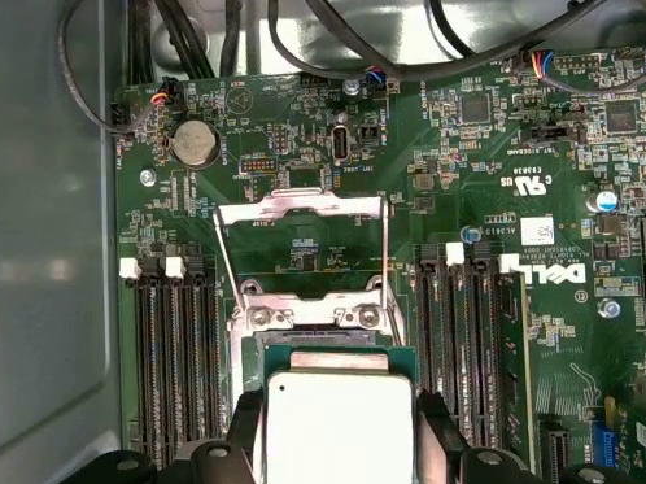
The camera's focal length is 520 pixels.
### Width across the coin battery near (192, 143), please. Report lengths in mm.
24 mm

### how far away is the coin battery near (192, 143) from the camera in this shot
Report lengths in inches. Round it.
9 in

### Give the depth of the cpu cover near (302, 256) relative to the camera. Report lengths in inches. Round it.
9 in

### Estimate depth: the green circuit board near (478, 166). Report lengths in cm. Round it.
22 cm

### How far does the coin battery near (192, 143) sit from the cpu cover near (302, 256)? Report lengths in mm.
70 mm

